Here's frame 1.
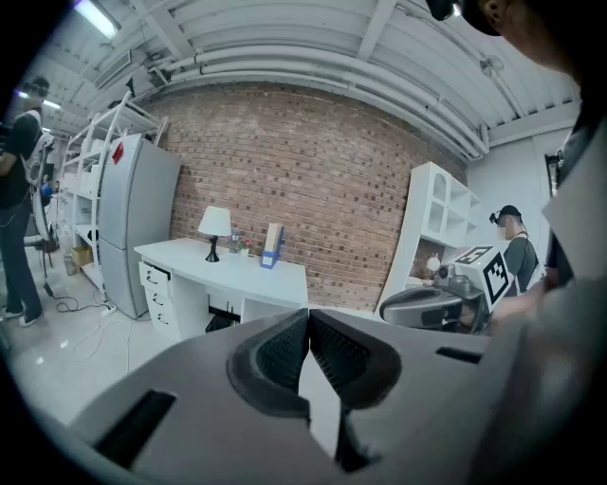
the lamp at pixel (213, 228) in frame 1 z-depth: 76.4 cm
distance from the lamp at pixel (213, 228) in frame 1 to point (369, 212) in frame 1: 123.3 cm
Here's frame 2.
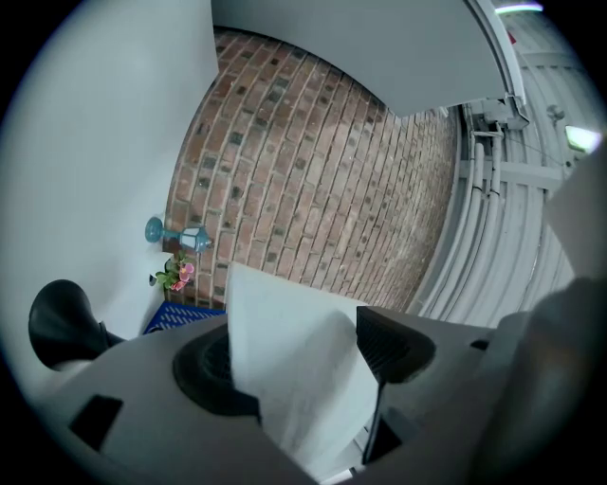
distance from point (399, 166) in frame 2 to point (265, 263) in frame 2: 82.4 cm
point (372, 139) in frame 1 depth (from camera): 114.0 cm
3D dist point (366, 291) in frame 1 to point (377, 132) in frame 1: 160.5 cm
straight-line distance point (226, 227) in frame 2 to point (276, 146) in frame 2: 32.4 cm
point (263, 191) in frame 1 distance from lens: 117.2 cm
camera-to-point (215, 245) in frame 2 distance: 44.9 cm
